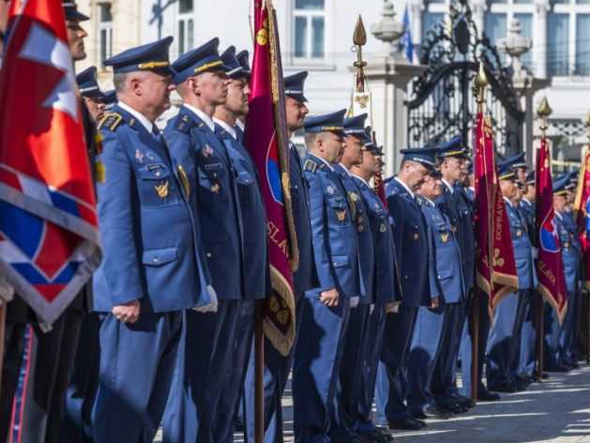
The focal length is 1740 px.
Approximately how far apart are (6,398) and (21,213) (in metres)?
0.63

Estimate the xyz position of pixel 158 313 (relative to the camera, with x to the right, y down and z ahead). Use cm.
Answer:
(-54, 36, 684)

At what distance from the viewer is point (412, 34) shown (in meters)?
40.7

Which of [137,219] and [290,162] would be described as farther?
[290,162]

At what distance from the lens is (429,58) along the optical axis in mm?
19288

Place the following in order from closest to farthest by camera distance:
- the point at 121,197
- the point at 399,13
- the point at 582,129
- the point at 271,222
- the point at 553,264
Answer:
the point at 121,197
the point at 271,222
the point at 553,264
the point at 582,129
the point at 399,13

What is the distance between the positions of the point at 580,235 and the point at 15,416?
1241 cm

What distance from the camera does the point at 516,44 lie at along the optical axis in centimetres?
2309

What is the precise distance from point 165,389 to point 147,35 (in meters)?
35.8

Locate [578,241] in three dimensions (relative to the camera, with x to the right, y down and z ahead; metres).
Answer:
(2.79, 0.20, 17.18)

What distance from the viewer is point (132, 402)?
6755 millimetres

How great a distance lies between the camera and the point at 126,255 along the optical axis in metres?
6.76

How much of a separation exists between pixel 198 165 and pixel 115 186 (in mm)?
678

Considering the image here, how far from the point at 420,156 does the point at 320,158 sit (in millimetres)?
2007

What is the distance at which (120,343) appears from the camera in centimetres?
680

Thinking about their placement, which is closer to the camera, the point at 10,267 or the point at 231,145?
the point at 10,267

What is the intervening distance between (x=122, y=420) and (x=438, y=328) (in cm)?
514

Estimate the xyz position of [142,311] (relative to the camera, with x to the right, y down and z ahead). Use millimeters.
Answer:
(-597, 350, 6804)

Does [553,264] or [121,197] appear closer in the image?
[121,197]

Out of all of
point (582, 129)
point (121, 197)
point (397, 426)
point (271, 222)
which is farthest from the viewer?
point (582, 129)

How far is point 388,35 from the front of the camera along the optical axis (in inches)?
737

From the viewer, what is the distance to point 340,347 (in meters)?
9.46

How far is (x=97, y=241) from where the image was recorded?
18.2ft
